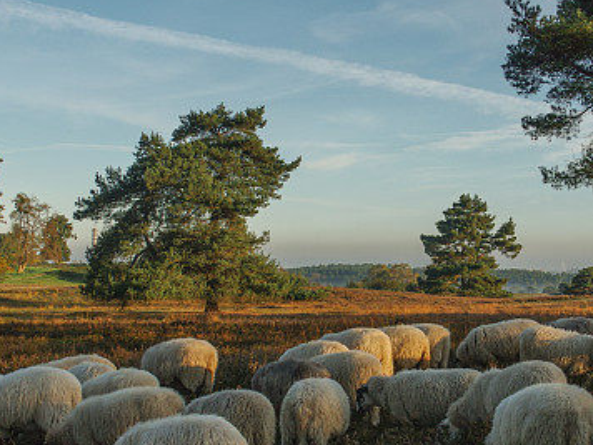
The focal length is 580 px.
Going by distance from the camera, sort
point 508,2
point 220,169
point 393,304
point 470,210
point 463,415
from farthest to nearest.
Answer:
point 470,210 > point 393,304 > point 220,169 > point 508,2 > point 463,415

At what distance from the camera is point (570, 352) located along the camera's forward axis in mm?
9720

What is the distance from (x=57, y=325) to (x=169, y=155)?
9.13 metres

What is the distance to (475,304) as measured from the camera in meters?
40.1

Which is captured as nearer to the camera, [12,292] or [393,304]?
[393,304]

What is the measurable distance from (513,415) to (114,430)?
4508 millimetres

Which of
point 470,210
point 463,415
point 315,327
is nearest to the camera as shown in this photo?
point 463,415

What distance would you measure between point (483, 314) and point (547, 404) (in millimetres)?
23675

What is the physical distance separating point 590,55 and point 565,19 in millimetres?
1151

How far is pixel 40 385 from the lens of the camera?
8325 millimetres

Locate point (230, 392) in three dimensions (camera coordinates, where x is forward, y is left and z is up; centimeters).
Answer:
(717, 72, -205)

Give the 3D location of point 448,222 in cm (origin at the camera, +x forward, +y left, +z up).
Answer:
(6812, -1866, -7)

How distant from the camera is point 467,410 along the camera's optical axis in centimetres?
730

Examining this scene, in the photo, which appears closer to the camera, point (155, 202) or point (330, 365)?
point (330, 365)

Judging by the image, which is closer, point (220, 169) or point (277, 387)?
point (277, 387)

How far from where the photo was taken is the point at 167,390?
7.42m

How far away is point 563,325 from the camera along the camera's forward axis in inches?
516

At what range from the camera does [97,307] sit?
39.2 metres

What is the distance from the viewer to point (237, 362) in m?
13.4

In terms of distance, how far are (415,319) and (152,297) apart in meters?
10.8

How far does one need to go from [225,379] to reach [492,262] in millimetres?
58503

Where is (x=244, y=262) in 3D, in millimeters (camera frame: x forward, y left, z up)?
(27692, 2135, -1902)

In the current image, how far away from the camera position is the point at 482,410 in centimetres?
720
